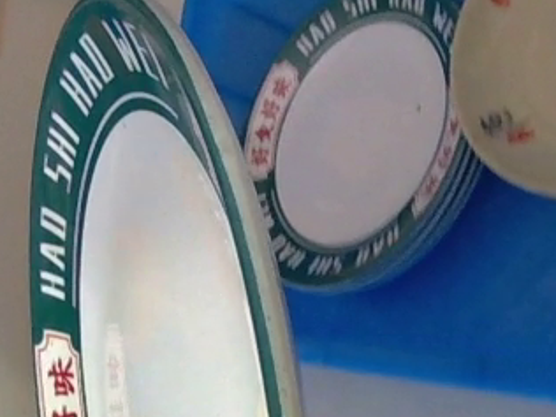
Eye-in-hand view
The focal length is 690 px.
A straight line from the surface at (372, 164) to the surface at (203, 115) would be 0.297 metres long.
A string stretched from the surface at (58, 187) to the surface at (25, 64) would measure 0.659 metres.
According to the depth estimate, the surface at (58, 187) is 0.200 metres from the camera.
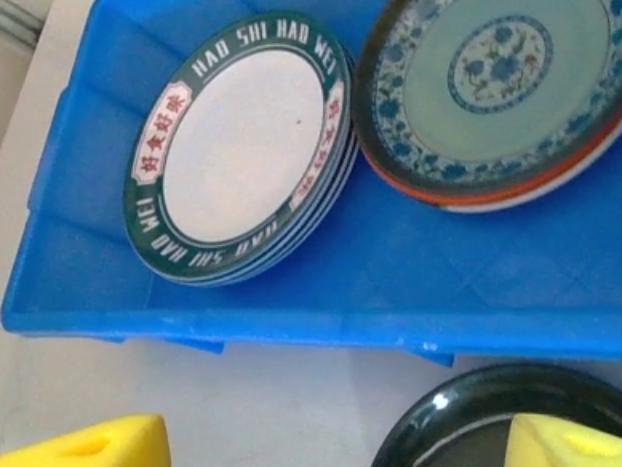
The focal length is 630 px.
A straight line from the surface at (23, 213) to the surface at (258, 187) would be 0.352 metres long.
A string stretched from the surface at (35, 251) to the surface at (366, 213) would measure 0.202 metres.
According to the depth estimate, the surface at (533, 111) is 0.282 metres from the camera.
